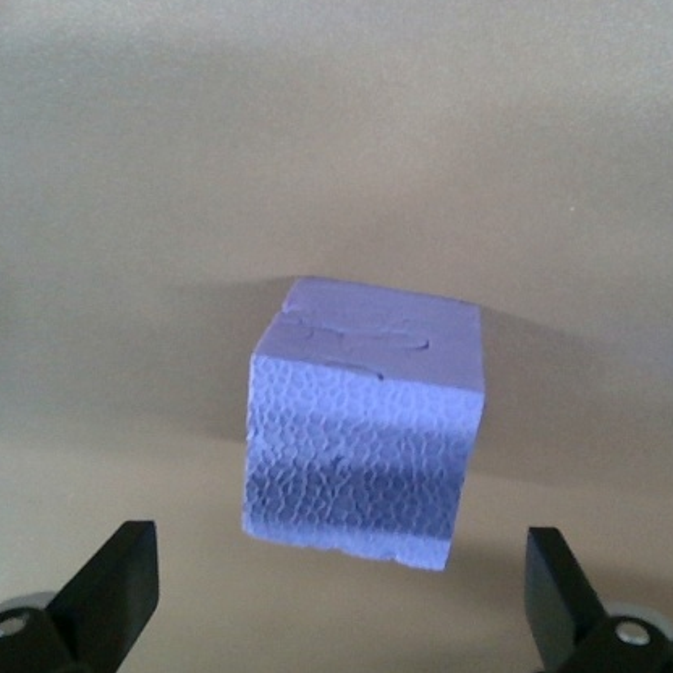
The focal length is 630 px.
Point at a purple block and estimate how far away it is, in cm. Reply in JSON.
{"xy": [364, 427], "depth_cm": 15.7}
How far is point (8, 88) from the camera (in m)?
0.192
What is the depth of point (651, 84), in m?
0.174
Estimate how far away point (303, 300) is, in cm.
18.7
